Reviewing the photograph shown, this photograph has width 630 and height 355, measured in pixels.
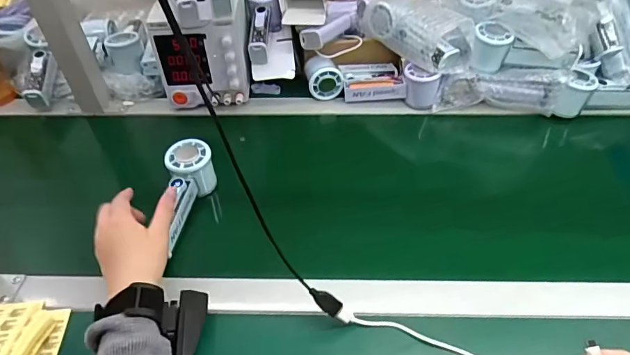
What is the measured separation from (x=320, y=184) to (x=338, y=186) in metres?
0.044

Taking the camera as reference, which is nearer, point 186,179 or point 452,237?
point 186,179

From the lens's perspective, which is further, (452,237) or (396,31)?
(452,237)

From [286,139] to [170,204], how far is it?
0.542 m

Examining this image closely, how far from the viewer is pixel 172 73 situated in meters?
0.651

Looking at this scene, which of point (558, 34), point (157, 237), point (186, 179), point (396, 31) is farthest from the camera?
point (396, 31)

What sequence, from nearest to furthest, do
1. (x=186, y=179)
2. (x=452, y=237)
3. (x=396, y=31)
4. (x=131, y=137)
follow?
(x=186, y=179)
(x=396, y=31)
(x=131, y=137)
(x=452, y=237)

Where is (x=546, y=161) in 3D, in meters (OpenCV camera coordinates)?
(0.413, -0.029, 0.770)

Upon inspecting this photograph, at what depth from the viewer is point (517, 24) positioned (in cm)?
63.0

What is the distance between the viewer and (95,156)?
787 mm

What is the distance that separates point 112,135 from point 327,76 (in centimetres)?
40.6

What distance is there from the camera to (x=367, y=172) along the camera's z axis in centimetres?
99.0

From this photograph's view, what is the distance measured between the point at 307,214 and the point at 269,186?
0.356ft

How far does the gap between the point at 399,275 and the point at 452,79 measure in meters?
0.502

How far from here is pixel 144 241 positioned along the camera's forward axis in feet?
1.408

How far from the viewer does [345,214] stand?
100.9 cm

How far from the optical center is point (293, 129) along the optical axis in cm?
98.0

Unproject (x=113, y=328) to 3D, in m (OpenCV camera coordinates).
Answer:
(-0.173, 0.130, 0.370)

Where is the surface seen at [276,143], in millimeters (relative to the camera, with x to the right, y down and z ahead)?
(-88, -78, 979)

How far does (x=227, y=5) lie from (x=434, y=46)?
0.985 ft

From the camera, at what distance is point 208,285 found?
0.496 meters

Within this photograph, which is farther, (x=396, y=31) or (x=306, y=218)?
(x=306, y=218)

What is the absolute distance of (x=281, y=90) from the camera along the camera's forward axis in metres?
0.739
